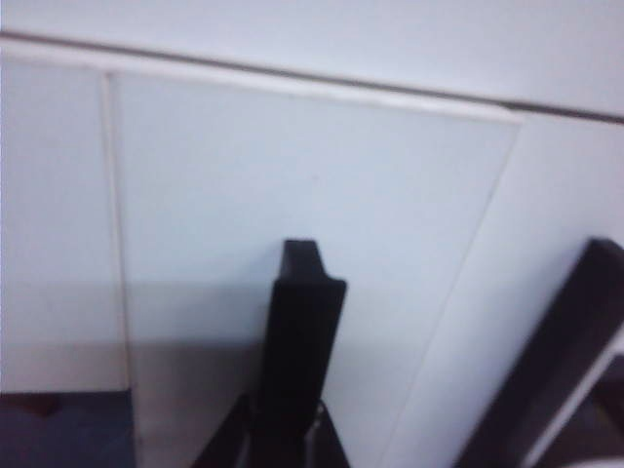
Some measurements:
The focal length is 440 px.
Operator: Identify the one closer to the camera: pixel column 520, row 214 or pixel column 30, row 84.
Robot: pixel column 30, row 84
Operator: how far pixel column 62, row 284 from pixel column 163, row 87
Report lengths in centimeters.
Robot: about 4cm
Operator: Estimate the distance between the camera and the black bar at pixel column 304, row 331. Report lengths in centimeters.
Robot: about 8cm
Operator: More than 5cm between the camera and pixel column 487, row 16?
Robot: yes
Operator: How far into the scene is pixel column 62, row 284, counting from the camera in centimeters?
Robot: about 9cm
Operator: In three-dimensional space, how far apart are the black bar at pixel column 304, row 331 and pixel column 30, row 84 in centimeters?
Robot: about 6cm
